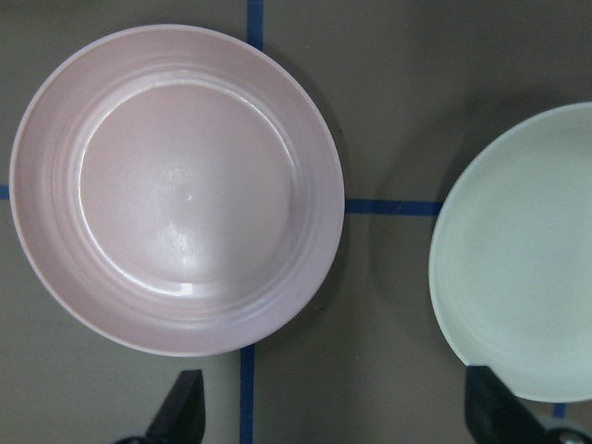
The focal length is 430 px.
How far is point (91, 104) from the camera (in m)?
0.266
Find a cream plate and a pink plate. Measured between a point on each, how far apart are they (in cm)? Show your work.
Cream plate: at (527, 260), depth ≈ 29.7 cm
Pink plate: at (177, 185), depth ≈ 28.0 cm
Difference across the image ≈ 24.4 cm
Depth difference = 29.7 - 28.0 = 1.7 cm
Distance = sqrt(difference across the image^2 + depth difference^2) = sqrt(24.4^2 + 1.7^2) = 24.5 cm
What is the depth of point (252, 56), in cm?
25.2
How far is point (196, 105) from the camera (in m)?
0.270
